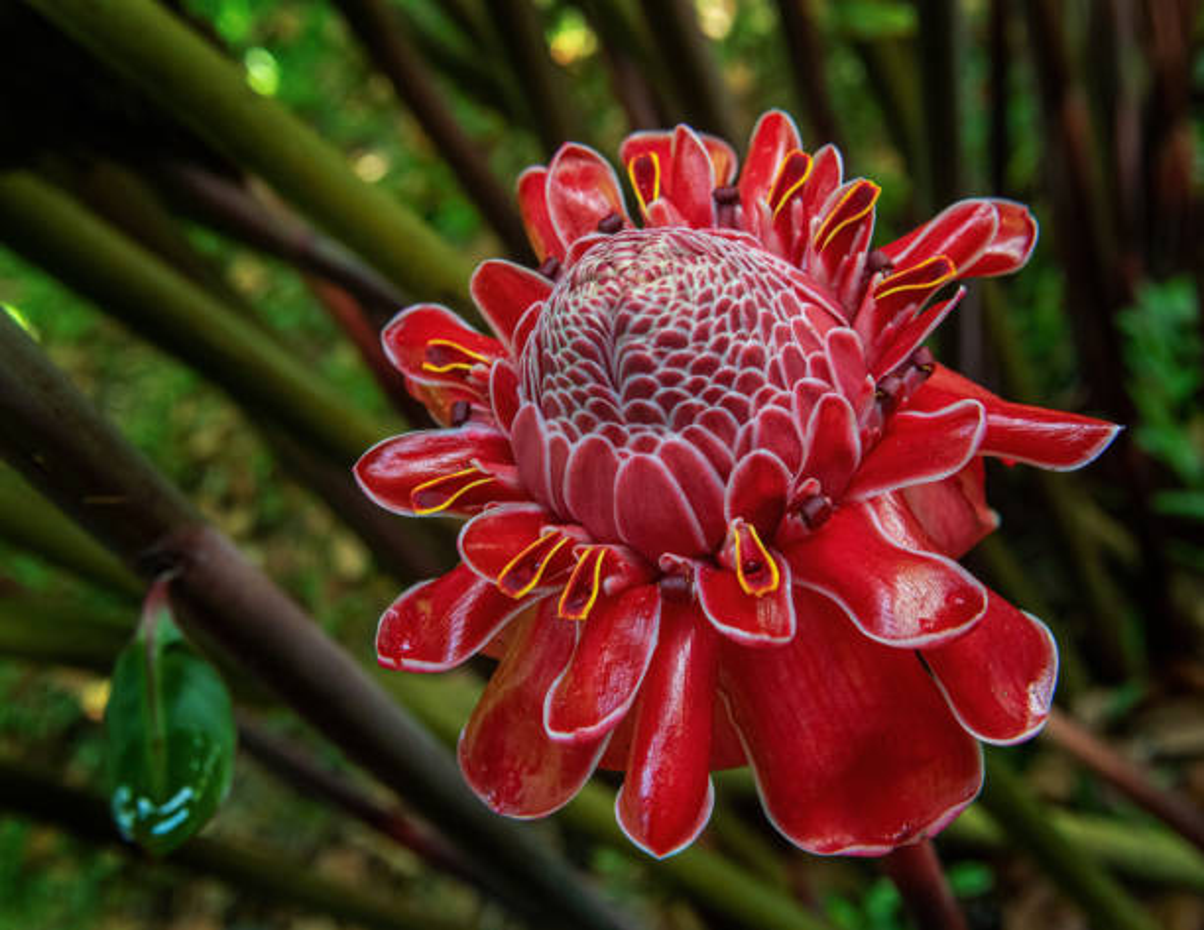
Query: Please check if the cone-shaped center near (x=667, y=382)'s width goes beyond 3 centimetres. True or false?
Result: true
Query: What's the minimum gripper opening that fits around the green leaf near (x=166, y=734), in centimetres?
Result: approx. 3 centimetres
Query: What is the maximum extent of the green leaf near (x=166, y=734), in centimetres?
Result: approx. 6 centimetres
